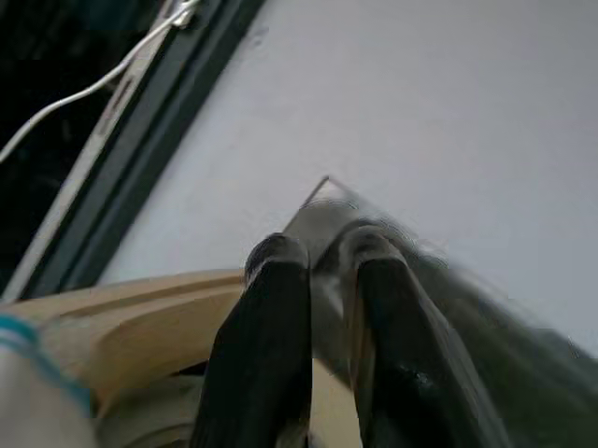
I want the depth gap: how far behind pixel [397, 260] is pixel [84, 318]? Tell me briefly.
Approximately 17.5 centimetres.
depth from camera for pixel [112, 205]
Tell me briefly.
70.8 centimetres.
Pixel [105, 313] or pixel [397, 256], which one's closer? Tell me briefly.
Closer: pixel [397, 256]
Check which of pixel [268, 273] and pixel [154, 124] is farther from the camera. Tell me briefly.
Pixel [154, 124], I'd say.
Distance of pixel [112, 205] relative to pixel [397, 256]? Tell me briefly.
Straight line: 72.8 centimetres.
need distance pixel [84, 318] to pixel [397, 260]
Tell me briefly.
Approximately 24.7 centimetres.
